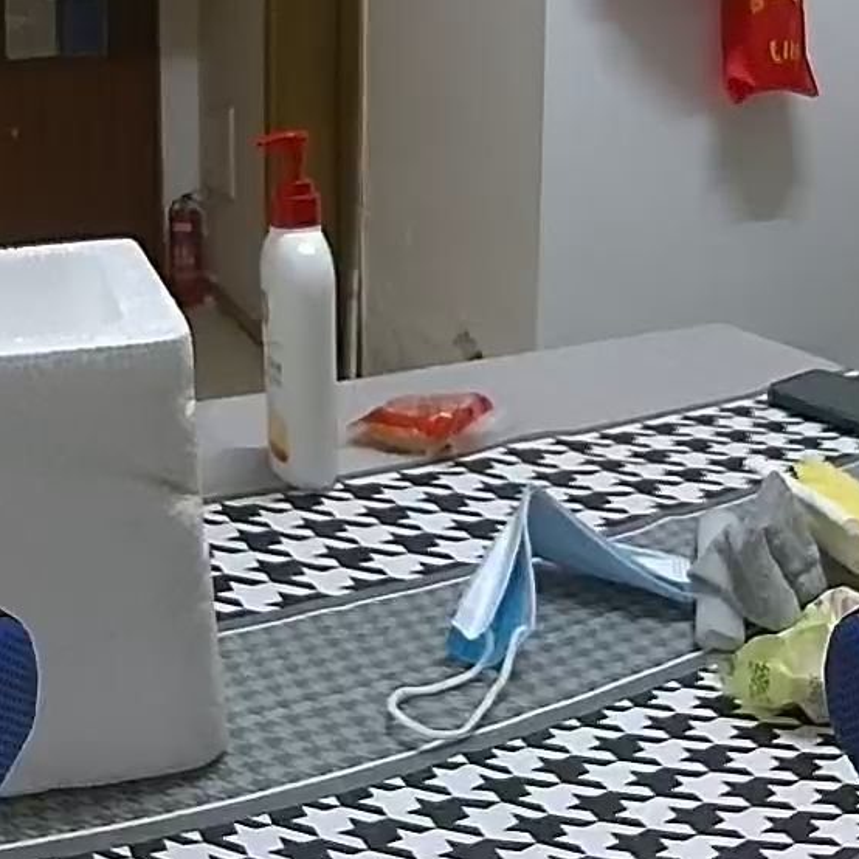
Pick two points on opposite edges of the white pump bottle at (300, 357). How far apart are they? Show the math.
Real span ≈ 20.1 cm
Opposite edges: (294, 128), (304, 488)
Span in pixels = √((304 − 294)² + (488 − 128)²) = 360 px
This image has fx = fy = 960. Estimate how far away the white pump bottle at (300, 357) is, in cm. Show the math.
Depth = focal length × real span ÷ span in pixels = 960 × 20.1 ÷ 360 = 53.6 cm
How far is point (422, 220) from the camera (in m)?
2.08
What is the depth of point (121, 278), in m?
0.34
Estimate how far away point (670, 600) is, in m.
0.42
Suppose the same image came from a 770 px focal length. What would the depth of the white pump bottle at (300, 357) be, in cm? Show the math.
Depth = focal length × real span ÷ span in pixels = 770 × 20.1 ÷ 360 = 43.0 cm
